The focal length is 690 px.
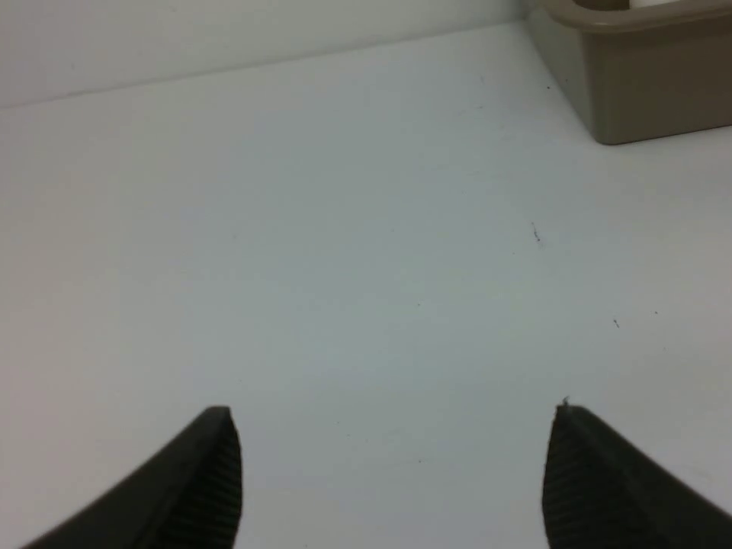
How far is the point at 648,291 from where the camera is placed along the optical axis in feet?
1.051

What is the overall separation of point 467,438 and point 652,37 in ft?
0.719

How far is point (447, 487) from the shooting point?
0.263m

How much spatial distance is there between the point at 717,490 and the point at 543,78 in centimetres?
32.0

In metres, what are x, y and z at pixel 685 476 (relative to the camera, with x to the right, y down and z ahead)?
(0.117, 0.074, 0.250)

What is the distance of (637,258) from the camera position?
0.337 metres

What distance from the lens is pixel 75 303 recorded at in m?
0.379

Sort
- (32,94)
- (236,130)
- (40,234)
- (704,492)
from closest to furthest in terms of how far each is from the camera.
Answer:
(704,492)
(40,234)
(236,130)
(32,94)

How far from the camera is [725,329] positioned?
0.974 feet

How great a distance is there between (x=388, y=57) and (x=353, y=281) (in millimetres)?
258

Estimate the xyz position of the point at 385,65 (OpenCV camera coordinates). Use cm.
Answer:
(1.5, -16.2, 53.5)

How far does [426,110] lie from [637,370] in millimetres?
254

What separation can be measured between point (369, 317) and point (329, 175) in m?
0.131

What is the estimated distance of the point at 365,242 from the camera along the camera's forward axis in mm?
380

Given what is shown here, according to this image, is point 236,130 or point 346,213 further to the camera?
point 236,130

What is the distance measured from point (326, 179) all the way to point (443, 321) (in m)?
0.146

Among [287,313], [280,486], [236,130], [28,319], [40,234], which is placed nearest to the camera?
[280,486]

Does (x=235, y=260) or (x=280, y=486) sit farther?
(x=235, y=260)

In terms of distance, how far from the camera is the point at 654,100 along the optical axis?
37.7 centimetres

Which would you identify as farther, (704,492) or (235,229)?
(235,229)

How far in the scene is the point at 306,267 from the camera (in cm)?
37.2

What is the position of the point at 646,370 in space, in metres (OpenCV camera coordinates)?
(0.118, 0.040, 0.288)

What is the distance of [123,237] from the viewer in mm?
419
